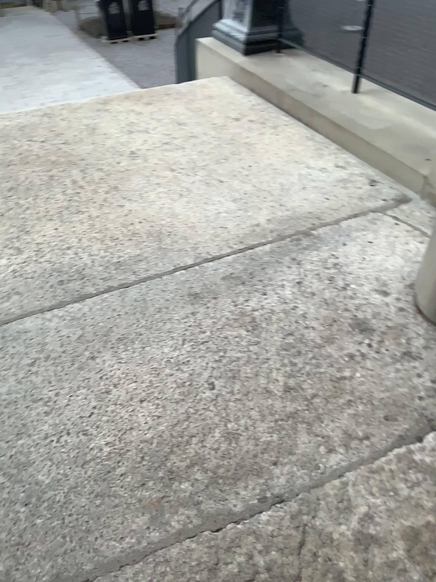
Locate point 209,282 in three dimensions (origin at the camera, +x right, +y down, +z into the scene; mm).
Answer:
(-36, -13, 2141)

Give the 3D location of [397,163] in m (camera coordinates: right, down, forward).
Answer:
(1.05, -0.70, 2.78)

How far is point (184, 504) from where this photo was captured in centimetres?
137

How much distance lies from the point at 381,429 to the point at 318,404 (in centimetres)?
21

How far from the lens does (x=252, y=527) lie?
1322 millimetres

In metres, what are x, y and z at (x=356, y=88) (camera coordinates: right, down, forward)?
(1.00, -1.41, 3.45)

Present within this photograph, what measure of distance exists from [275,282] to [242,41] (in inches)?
118

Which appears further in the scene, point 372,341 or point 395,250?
point 395,250

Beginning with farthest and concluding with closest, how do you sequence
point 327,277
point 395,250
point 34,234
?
point 34,234
point 395,250
point 327,277

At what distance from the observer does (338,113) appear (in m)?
3.23

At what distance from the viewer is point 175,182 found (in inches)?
112

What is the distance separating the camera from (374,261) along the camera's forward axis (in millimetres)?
2236

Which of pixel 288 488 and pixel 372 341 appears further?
pixel 372 341

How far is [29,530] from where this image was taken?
1336mm

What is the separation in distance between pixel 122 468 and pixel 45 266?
3.75 feet

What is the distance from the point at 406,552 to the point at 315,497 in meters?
0.26

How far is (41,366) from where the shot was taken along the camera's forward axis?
1.78 meters

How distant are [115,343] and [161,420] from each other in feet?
1.32

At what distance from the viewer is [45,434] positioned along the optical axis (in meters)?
1.56

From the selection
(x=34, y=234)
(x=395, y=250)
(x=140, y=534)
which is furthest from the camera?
(x=34, y=234)

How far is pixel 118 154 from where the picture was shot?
3.16 m

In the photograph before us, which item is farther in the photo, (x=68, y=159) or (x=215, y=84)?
(x=215, y=84)

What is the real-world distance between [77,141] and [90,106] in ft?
2.29
